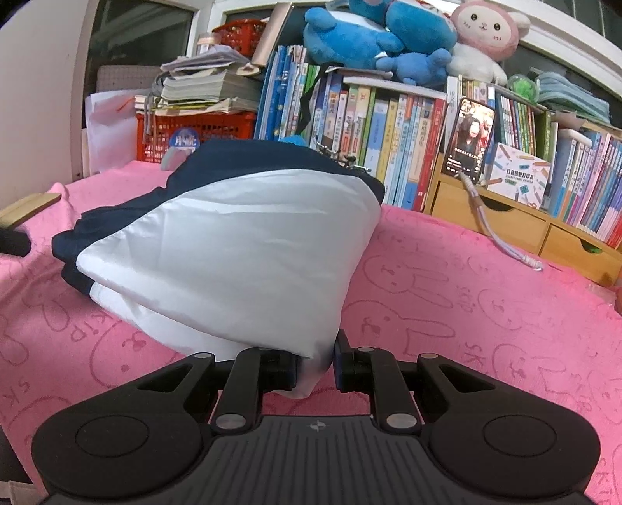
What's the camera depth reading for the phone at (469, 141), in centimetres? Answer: 45.3 cm
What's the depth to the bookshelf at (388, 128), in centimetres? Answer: 50.0 cm
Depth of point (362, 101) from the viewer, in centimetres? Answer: 48.3 cm
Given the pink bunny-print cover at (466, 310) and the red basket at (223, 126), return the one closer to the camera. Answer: the pink bunny-print cover
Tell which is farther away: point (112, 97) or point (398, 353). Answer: point (112, 97)
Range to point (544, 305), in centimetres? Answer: 29.5 cm
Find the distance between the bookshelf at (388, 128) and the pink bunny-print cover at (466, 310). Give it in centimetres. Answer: 39.0 cm
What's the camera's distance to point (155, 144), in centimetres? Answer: 59.3 cm
